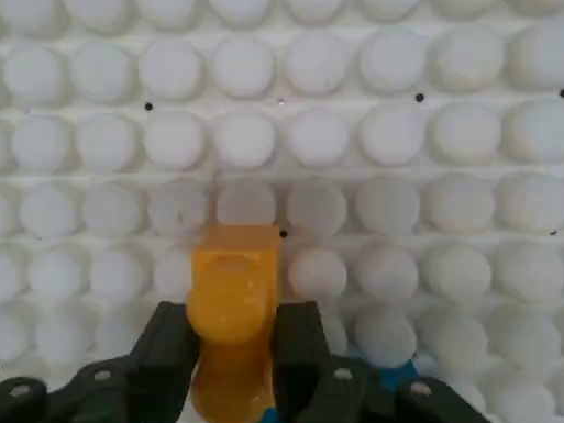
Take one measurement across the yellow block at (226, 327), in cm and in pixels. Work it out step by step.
Real size ≈ 2.5 cm
Edge pixels: (191, 327), (273, 327)
Apparent size = 273 - 191 = 82 px
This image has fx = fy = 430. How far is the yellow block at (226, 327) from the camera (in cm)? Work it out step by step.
Distance = focal length × real size / apparent size = 430 × 2.5 / 82 = 13.1 cm
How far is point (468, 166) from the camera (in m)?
0.18
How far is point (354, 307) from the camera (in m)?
0.20
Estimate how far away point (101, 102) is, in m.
0.19
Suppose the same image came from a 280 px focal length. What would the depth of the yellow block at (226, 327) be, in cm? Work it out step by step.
Distance = focal length × real size / apparent size = 280 × 2.5 / 82 = 8.5 cm
